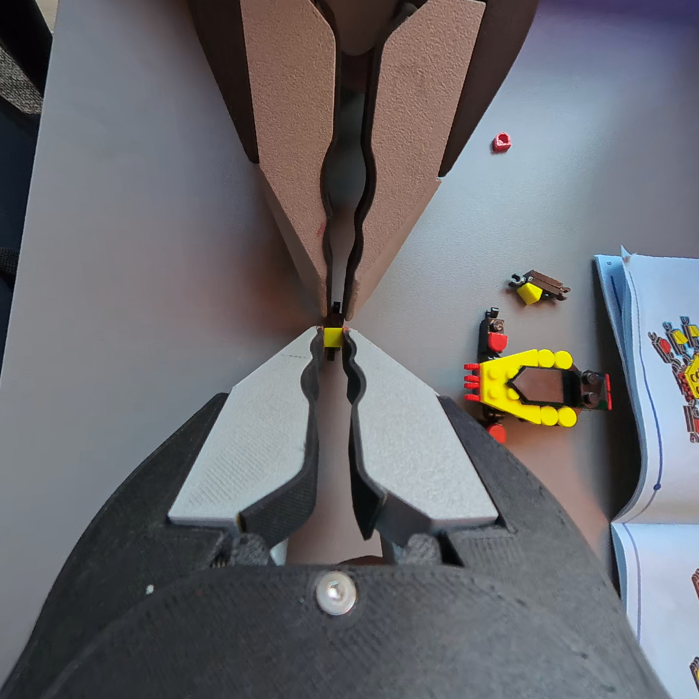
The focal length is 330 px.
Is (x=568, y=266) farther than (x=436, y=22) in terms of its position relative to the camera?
Yes

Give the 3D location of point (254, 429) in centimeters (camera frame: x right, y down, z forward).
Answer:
(-2.4, 2.0, 8.2)

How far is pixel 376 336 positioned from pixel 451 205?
77 mm

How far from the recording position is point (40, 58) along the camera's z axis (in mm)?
335

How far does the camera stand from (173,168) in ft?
0.539

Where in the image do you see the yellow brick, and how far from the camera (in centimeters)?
(332, 337), 14.8 centimeters

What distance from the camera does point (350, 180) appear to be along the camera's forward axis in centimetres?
17.1

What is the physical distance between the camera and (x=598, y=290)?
0.174 m

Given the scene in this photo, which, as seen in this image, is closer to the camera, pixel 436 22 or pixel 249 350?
pixel 436 22

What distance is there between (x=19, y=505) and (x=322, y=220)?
178 mm

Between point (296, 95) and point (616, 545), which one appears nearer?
point (296, 95)

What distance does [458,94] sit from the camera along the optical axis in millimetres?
102

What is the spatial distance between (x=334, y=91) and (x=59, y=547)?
0.205 metres

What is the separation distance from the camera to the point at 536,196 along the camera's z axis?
17.8 centimetres

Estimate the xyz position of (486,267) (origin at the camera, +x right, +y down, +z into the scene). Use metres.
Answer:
(0.067, -0.040, 0.171)

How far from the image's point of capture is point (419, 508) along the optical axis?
65 mm

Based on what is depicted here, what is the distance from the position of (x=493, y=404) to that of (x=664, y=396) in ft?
0.259

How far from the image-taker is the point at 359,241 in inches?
5.02
